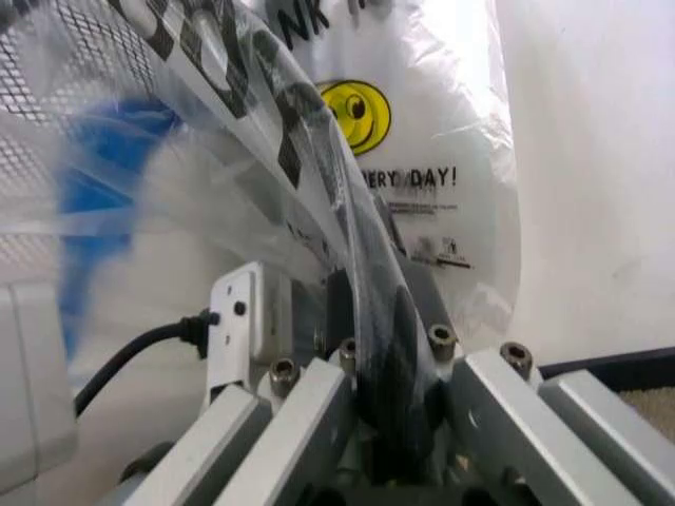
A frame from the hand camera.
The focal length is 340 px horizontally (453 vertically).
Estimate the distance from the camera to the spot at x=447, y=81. Roughly 0.287 meters
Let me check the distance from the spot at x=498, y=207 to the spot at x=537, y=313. Roughly 0.225 meters
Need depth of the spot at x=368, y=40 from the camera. Roughly 0.310 meters
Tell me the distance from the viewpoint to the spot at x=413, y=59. Roughly 0.295 meters
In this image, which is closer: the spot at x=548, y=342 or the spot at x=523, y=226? The spot at x=523, y=226
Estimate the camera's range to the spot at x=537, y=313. Roughly 0.458 meters
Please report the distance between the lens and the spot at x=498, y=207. Roughly 0.298 meters
